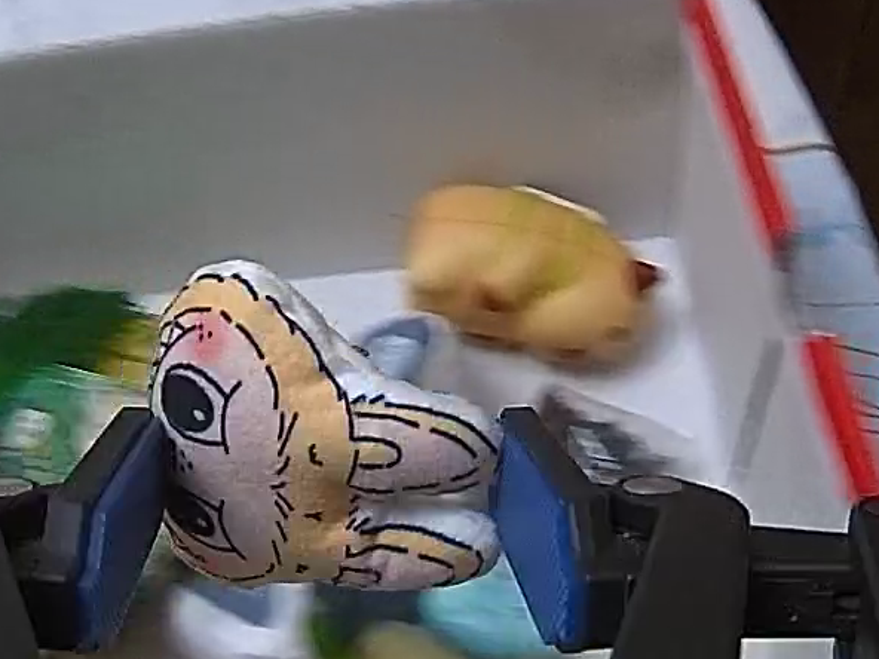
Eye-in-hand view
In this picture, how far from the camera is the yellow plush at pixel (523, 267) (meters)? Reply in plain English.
Relative to the camera, the yellow plush at pixel (523, 267) sits at a depth of 0.317 meters.
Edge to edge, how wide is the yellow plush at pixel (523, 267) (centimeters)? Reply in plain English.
The real-world width of the yellow plush at pixel (523, 267) is close to 4.6 centimeters.
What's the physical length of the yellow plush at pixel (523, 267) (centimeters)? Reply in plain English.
Measured end to end, the yellow plush at pixel (523, 267) is approximately 7.5 centimeters.
